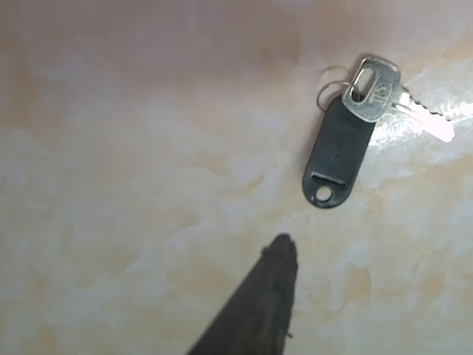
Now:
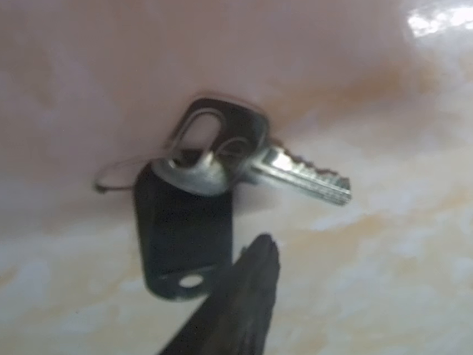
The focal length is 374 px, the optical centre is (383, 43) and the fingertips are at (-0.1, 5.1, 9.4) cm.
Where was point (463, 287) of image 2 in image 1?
out of view
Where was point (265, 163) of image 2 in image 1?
[399, 104]
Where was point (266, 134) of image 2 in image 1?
[400, 84]
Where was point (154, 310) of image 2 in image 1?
[329, 223]
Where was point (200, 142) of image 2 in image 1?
[363, 86]
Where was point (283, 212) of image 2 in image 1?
[409, 144]
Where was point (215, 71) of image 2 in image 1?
[373, 41]
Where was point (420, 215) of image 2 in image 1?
out of view
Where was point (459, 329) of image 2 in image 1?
out of view
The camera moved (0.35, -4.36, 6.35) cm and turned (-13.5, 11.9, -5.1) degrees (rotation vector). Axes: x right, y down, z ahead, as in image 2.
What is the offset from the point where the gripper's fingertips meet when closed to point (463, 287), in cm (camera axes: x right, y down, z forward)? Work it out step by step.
Match in image 1: out of view, so can't triangulate
Depth by eye ~ 15.3 cm
Right of the camera ~ 3.3 cm
Down from the camera ~ 9.4 cm
Offset = (right, down, depth) - fingertips = (3.3, 9.4, 15.3) - (-0.1, 5.1, 9.4) = (3.4, 4.3, 5.9) cm
Between the fingers? no
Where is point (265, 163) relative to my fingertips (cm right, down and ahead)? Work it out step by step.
Match in image 1: (399, 104)
Lens distortion: small
With the camera's turn undone = (399, 104) rotated by (13.5, -11.9, 5.1) degrees = (319, 13)
Parallax in y = 13 - 163 = -150 px
Pixels from centre = 13 - 43 = -30 px
Depth = (focal length * move down - pixels from centre * move ahead) / parallax = (374 * (-4.36) - (-30) * 6.35) / (-150) = (-1630.64 - (-190.5)) / (-150) = -1440.14 / (-150) = 9.6 cm
Right of the camera ~ -3.0 cm
Down from the camera ~ 2.9 cm
Offset = (right, down, depth) - fingertips = (-3.0, 2.9, 9.6) - (-0.1, 5.1, 9.4) = (-2.9, -2.2, 0.2) cm
Between the fingers? no
